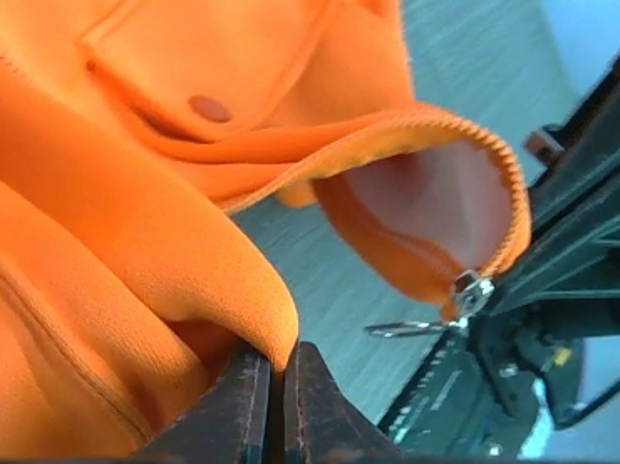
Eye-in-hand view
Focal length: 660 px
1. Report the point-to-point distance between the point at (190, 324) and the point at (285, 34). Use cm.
18.8
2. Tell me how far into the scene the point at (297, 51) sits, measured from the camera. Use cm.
28.2
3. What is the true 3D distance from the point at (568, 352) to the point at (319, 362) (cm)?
45.4
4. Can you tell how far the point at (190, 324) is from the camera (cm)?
12.7
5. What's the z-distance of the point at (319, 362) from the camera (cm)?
12.2
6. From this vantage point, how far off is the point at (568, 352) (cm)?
52.2
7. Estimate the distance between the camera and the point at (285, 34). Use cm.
28.5
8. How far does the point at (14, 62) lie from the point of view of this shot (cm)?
18.4
